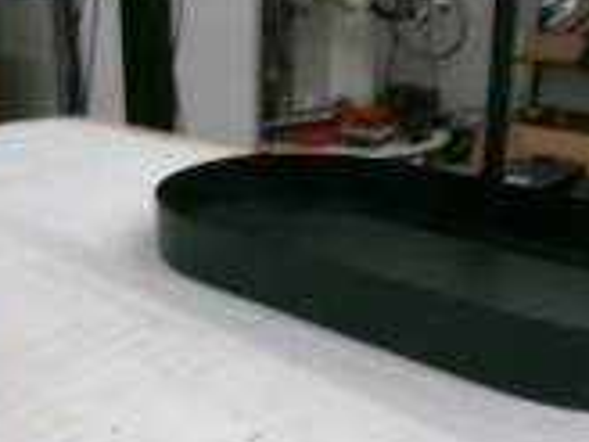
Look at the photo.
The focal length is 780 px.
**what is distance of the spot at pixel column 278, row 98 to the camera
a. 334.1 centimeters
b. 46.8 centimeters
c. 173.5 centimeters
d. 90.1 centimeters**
a.

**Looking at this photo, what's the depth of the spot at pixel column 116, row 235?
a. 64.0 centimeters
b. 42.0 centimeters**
b.

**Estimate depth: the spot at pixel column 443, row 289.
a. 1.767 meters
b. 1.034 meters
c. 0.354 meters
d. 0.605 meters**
c.

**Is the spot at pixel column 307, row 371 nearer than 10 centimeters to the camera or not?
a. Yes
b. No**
b.

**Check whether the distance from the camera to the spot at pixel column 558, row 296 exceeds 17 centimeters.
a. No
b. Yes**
b.

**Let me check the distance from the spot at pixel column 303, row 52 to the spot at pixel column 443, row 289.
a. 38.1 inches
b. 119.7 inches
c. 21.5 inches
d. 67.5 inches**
b.

